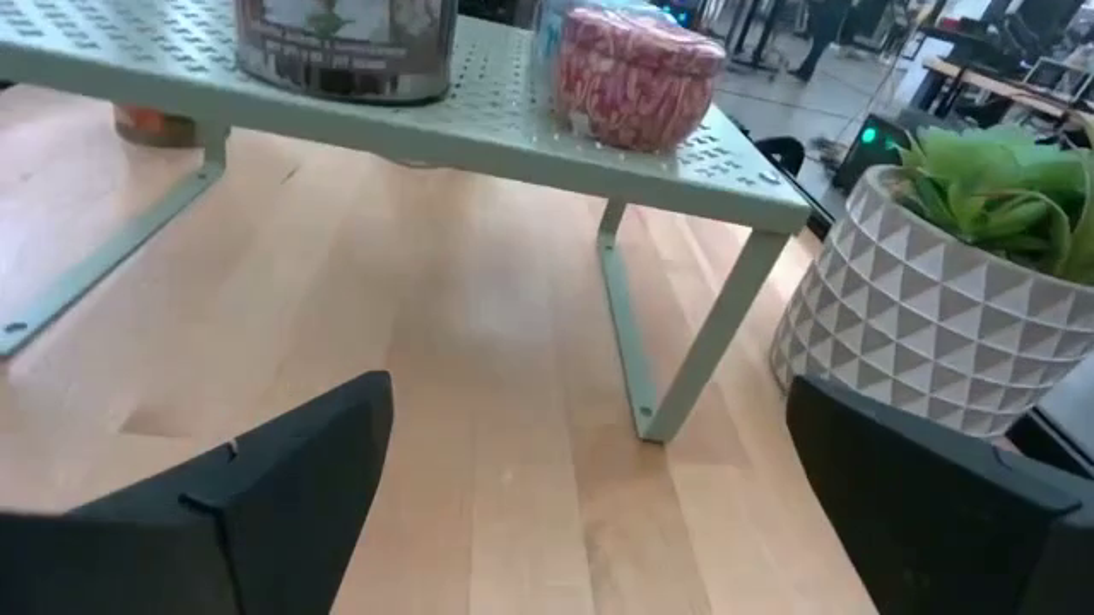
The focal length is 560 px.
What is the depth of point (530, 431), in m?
0.265
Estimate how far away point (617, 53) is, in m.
0.186
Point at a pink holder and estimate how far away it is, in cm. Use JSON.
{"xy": [640, 67], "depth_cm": 18.6}
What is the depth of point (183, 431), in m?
0.224
